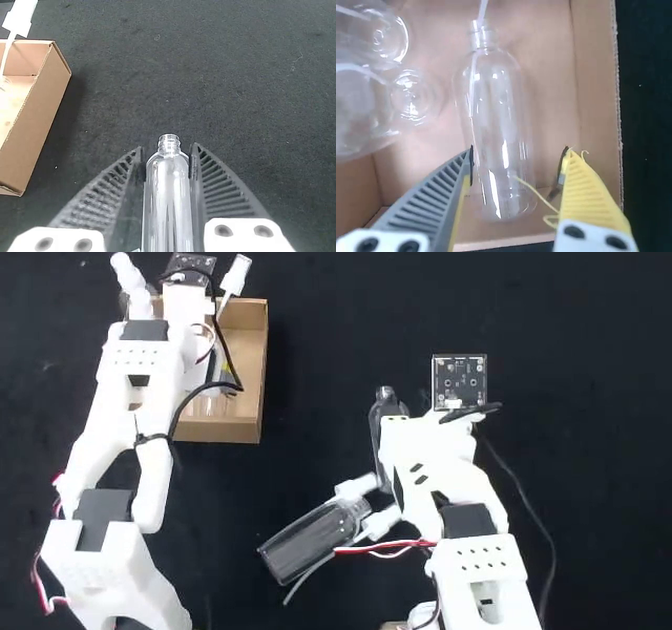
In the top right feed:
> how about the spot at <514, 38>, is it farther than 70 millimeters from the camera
yes
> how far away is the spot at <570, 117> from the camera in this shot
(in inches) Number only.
6.5
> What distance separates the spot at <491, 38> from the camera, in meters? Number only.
0.165
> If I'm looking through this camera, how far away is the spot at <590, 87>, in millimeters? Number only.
141
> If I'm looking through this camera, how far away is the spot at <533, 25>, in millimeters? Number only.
159
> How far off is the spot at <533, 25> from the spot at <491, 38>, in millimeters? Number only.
29
